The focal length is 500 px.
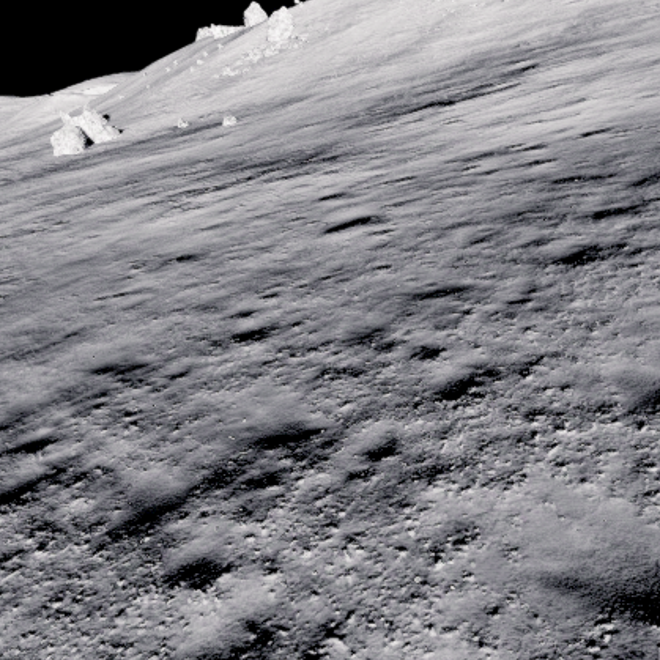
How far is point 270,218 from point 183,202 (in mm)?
6236

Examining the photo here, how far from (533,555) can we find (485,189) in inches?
432

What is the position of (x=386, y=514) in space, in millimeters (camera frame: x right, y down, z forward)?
(558, 1817, 4811)

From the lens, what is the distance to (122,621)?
4.42 metres

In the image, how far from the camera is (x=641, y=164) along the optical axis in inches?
485

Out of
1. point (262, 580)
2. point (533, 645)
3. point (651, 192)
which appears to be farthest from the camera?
point (651, 192)

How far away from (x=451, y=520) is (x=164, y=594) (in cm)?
277

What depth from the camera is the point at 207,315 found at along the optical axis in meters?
10.2

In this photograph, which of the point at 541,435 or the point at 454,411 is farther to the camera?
the point at 454,411

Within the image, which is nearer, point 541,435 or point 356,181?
point 541,435

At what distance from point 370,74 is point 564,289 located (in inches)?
1584

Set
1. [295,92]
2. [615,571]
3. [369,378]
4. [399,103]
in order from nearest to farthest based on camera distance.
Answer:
[615,571]
[369,378]
[399,103]
[295,92]

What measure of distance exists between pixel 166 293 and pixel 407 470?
841cm

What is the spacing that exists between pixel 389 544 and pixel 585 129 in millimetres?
16172

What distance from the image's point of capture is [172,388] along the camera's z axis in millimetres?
7951

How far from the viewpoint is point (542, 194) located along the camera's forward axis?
474 inches

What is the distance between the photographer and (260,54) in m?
59.4

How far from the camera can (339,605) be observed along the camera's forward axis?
13.4ft

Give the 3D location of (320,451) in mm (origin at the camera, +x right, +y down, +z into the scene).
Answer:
(-108, 1442, 5847)

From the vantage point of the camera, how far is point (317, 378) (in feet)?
23.8

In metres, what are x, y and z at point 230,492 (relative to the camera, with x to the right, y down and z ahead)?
(-1.12, 1.84, 5.58)

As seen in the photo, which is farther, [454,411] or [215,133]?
[215,133]

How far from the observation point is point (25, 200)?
2989cm
